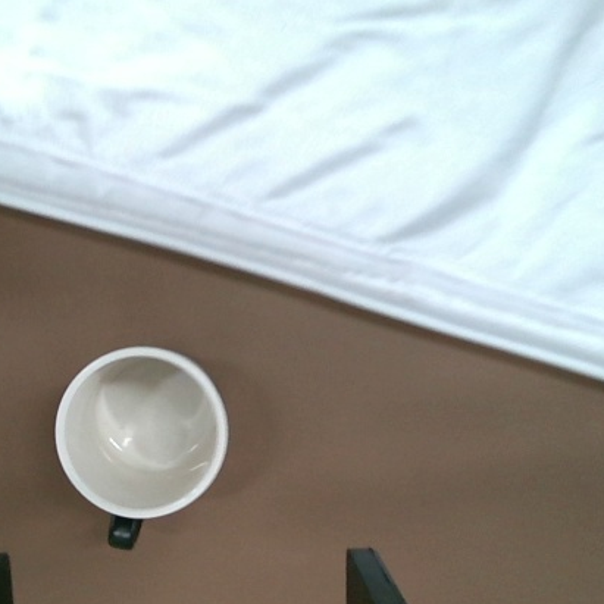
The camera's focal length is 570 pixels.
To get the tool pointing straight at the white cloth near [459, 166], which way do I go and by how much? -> 7.0 inches right, then 6.3 inches up
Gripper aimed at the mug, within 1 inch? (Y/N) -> N
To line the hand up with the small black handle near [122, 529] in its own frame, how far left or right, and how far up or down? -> 1.9 inches left, then 3.0 inches down
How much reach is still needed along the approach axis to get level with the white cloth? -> 9.5 inches
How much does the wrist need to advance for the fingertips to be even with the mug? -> 8.8 inches
